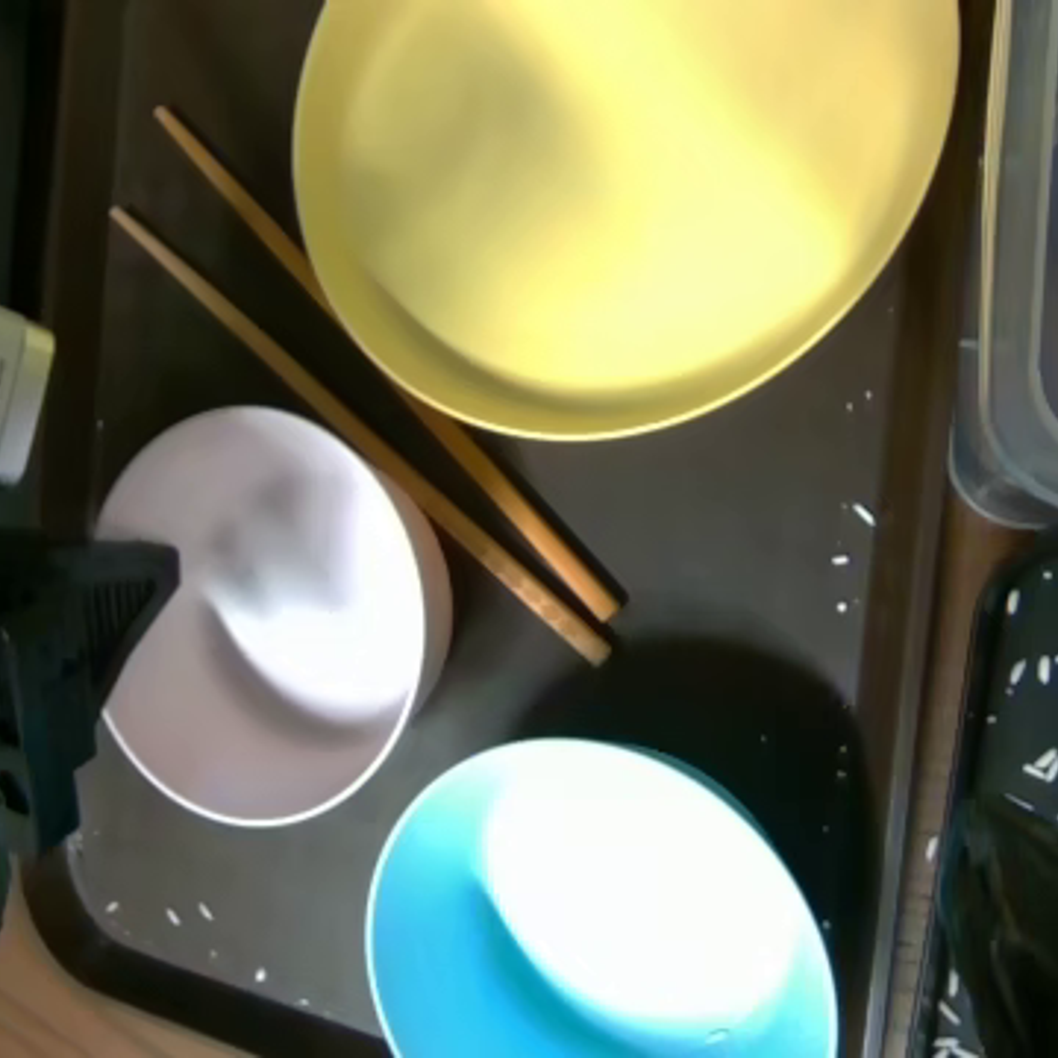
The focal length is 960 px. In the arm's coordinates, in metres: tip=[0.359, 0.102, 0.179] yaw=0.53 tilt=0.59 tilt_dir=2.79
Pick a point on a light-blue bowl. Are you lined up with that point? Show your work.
Light-blue bowl: at (465, 1000)
Where the gripper would land: (727, 659)
Error right in the image: about -0.069 m
Error up in the image: about -0.098 m
Image right, in the arm's axes = (cos(yaw), sin(yaw)) = (cos(0.53), sin(0.53)) = (0.863, 0.506)
Image up, in the arm's axes = (-sin(yaw), cos(yaw)) = (-0.506, 0.863)
Move = error right * image right + error up * image up = -0.069 * (0.863, 0.506) + (-0.098) * (-0.506, 0.863) = (-0.010, -0.119) m
Goal = tip + move = (0.359, 0.102) + (-0.010, -0.119) = (0.349, -0.017) m
Distance to move = sqrt((-0.010)^2 + (-0.119)^2) = 0.119 m
Lined up (within 0.02 m)? 0.119 >= 0.02, so no
